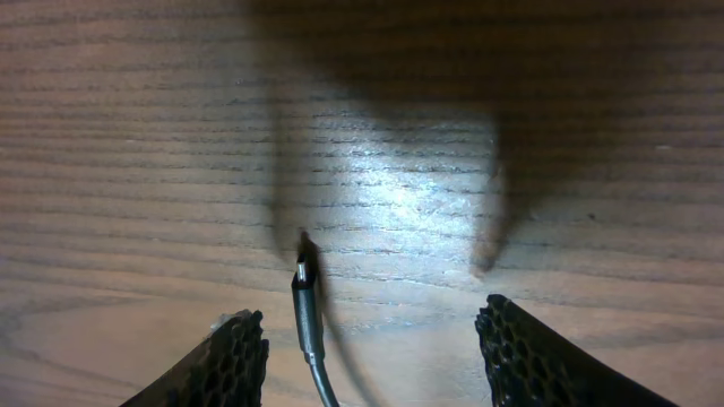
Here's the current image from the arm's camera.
Query: What's the camera depth reading for the spot at (x=360, y=150) (cm)? A rough figure will do. Digits only.
Result: 9
Query: From the camera, how far is the tabletop seen at (x=588, y=135) (cm)? A rough figure will do. Digits only.
Result: 8
Query: Is the gap between the camera and the charger seen at (x=304, y=322) smaller than 23cm? Write 1 for yes and 0 for no.
Result: 1
Query: Does the spot at (x=144, y=259) or the spot at (x=186, y=88) sit farther from the camera?
Result: spot at (x=144, y=259)
Query: How far does the camera sit from the spot at (x=189, y=253) (cm)? A rough figure will do. Digits only.
Result: 11
Query: How far is the spot at (x=612, y=216) from me, looking through this camera (cm)? A rough figure will do. Digits only.
Result: 9
Query: If I'm looking through this camera, how far away is the spot at (x=427, y=65) (cm)? A rough figure will do. Digits only.
Result: 7
